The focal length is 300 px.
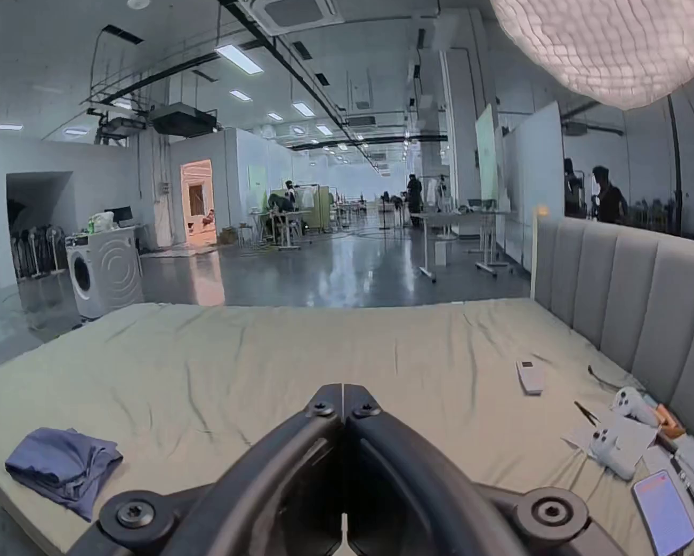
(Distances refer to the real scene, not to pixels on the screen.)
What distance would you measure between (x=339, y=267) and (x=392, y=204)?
399.1cm

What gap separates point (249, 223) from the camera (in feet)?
24.428

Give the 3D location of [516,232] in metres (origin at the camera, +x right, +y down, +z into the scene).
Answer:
(2.231, -0.565, 3.561)

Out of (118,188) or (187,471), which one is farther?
(118,188)

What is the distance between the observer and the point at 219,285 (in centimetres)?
373.1

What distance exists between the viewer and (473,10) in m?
4.585

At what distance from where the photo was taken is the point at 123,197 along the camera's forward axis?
21.645 ft

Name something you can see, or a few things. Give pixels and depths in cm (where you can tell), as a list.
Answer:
- headboard [683,308]
- shirt [63,461]
- phone [664,513]
- bed [219,363]: 80.9 cm

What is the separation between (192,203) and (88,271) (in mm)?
6242

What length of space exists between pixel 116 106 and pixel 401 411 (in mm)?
7998

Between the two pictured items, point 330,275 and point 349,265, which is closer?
point 330,275

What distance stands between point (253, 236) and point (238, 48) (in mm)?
4414

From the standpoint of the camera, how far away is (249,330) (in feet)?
3.434

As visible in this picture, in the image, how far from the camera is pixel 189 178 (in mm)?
7453

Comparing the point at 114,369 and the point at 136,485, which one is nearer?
the point at 136,485

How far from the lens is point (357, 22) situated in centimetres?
526.5

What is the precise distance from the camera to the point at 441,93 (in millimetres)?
6435

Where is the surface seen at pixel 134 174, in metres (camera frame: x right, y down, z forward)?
(-5.930, -2.799, 6.737)
